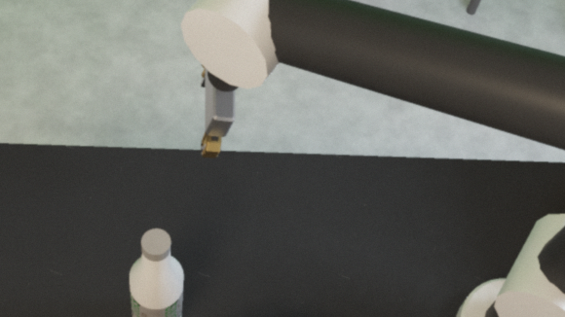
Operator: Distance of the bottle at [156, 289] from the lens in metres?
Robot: 0.99 meters
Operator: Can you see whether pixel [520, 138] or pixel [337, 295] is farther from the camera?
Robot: Pixel [520, 138]
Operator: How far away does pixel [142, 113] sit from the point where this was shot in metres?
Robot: 2.27 meters
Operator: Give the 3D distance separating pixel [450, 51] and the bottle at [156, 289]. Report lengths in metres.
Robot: 0.41 meters
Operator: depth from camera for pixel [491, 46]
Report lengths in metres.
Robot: 0.81 meters
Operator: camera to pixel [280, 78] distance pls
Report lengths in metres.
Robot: 2.38 meters
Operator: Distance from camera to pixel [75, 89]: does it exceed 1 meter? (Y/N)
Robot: Y
